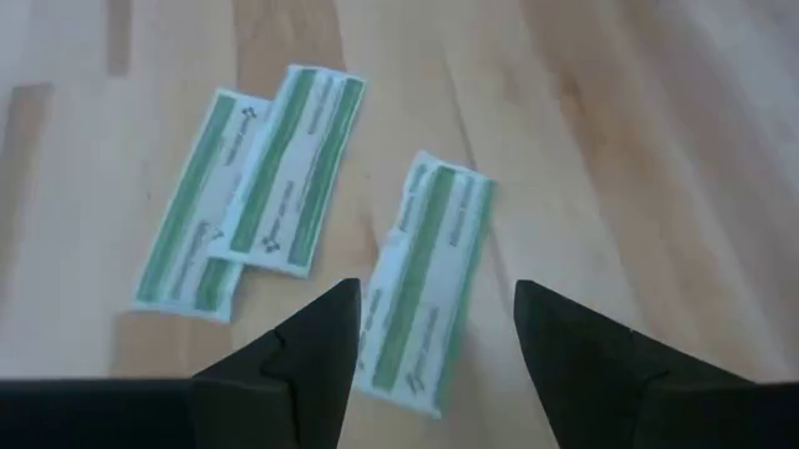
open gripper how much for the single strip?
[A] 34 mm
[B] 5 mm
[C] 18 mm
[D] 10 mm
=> A
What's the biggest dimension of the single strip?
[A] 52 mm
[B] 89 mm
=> B
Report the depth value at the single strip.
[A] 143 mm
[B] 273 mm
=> A
